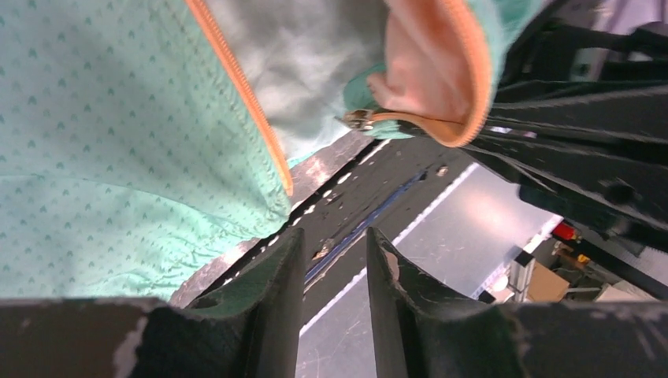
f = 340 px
(1) Please report the distance between the lens and the slider seen at [358, 120]. I need it in cm.
Solution: ~15.3 centimetres
(2) From the camera's point of view, is the spot at pixel [202, 24] or the spot at pixel [469, 30] farther away?
Solution: the spot at pixel [202, 24]
(3) Which would the camera see as farther away: the spot at pixel [396, 71] or the spot at pixel [584, 272]?
Solution: the spot at pixel [584, 272]
(4) Looking at this photo, what's the depth of the spot at pixel [401, 26]? I need it in cm.
Solution: ~12.3 centimetres
(5) From the camera, how far is the spot at pixel [291, 88]? I need it in cm.
Solution: ~18.3 centimetres
(6) Along the viewing direction, how far away is the spot at pixel [166, 278]? I need it in cm.
Solution: ~18.9 centimetres
